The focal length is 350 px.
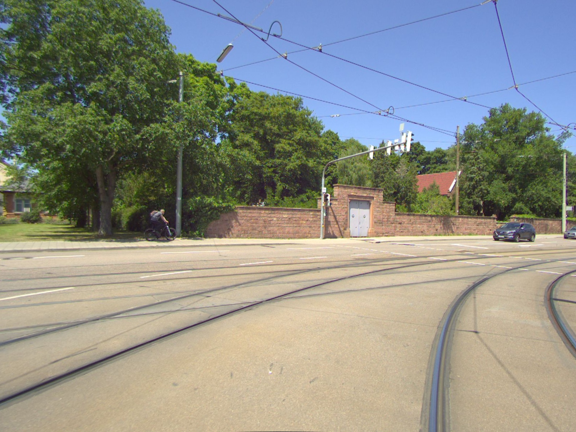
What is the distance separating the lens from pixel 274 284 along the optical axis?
825 cm

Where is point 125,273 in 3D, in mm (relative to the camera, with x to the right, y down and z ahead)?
(-4444, 1492, 9570)

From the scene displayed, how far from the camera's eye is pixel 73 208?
3097 centimetres

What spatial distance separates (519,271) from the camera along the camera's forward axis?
11.2 meters

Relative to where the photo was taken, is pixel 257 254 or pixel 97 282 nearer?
pixel 97 282

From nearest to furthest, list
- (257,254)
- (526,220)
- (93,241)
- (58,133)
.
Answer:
1. (257,254)
2. (58,133)
3. (93,241)
4. (526,220)

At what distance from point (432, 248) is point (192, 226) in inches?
561

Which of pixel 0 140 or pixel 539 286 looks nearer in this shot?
pixel 539 286

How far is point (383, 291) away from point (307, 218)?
18.1m

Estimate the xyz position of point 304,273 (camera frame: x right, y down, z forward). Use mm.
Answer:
(453, 1537, 9916)

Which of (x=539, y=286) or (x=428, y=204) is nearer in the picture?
(x=539, y=286)

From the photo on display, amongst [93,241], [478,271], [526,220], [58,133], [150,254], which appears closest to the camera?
[478,271]

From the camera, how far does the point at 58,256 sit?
1215 centimetres

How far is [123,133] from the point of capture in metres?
16.3

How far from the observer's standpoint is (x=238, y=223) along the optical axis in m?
22.7

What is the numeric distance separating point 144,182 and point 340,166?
38.7 m

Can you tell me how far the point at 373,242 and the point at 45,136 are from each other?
62.5ft

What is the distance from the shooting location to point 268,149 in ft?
100.0

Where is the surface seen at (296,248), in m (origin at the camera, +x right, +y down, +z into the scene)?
(0.40, 1.53, 17.19)

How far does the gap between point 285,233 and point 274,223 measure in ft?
3.60

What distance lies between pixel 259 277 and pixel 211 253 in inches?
222

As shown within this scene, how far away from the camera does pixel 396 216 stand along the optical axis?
3078 cm

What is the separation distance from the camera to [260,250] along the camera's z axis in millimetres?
15835
